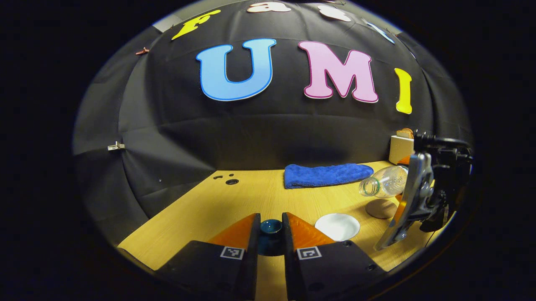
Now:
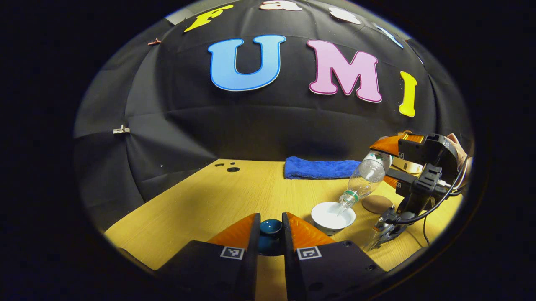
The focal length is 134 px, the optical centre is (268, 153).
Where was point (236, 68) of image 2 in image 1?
[227, 76]
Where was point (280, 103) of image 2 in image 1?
[275, 110]
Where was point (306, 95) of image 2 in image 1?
[301, 101]
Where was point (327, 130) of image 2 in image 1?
[325, 135]
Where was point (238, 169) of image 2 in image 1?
[237, 180]
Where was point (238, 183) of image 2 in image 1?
[239, 195]
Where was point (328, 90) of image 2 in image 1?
[323, 94]
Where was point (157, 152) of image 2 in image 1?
[154, 166]
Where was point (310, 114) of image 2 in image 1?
[307, 120]
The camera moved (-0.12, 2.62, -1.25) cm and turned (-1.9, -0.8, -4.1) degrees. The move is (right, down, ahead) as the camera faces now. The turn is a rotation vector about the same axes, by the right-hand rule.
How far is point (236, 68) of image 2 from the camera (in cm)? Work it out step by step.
In image 1: (227, 76)
Lens distortion: too large to triangulate
Estimated depth ~ 41.7 cm
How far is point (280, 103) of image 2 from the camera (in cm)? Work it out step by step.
In image 1: (275, 110)
Lens distortion: too large to triangulate
Estimated depth ~ 48.5 cm
